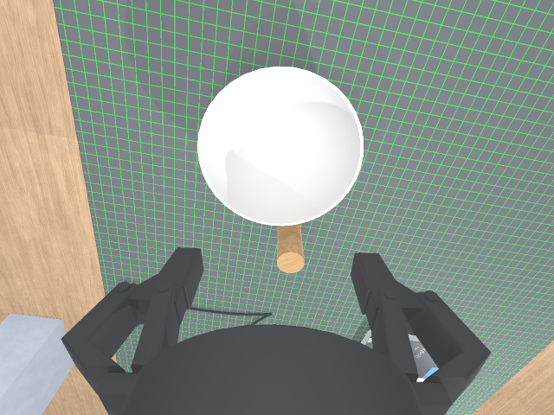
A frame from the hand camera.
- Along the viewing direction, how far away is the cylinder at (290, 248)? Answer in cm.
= 32.0
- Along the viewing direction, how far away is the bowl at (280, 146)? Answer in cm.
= 33.4
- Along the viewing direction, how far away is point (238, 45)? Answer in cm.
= 28.5
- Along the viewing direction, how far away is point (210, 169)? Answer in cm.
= 30.4
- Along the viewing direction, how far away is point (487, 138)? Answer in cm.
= 33.0
